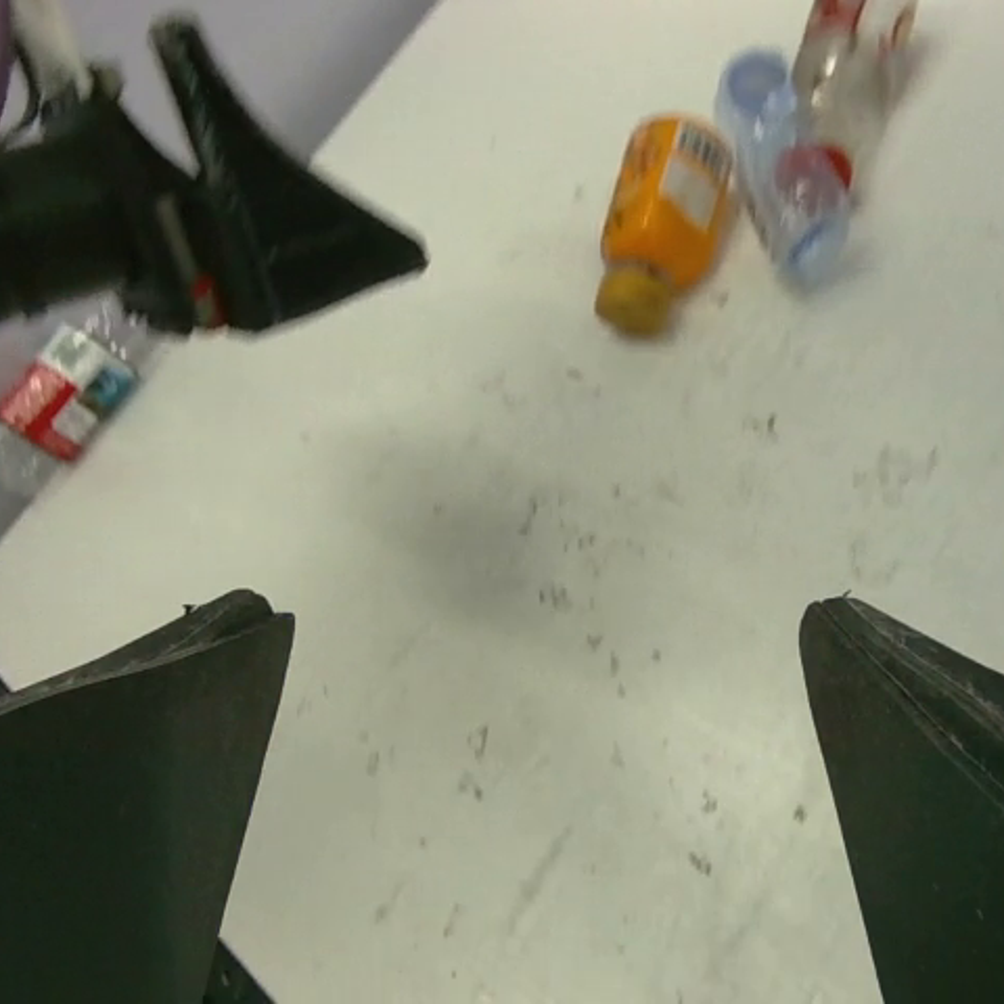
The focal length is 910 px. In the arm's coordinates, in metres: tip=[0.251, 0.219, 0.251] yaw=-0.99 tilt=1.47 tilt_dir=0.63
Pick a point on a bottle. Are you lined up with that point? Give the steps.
Bottle: at (668, 199)
Where the gripper would land if lowered straight down: (833, 882)
Gap right in the picture: about -0.020 m
Gap up in the picture: about 0.338 m
Picture right, in the arm's axes = (cos(yaw), sin(yaw)) = (cos(-0.99), sin(-0.99)) = (0.549, -0.836)
Picture up, in the arm's axes = (-sin(yaw), cos(yaw)) = (0.836, 0.549)
Move = gap right * picture right + gap up * picture up = -0.020 * (0.549, -0.836) + 0.338 * (0.836, 0.549) = (0.272, 0.202) m
Target = tip + move = (0.251, 0.219) + (0.272, 0.202) = (0.523, 0.421) m
Distance to move = sqrt(0.272^2 + 0.202^2) = 0.339 m
Lined up (within 0.02 m)? 0.339 >= 0.02, so no
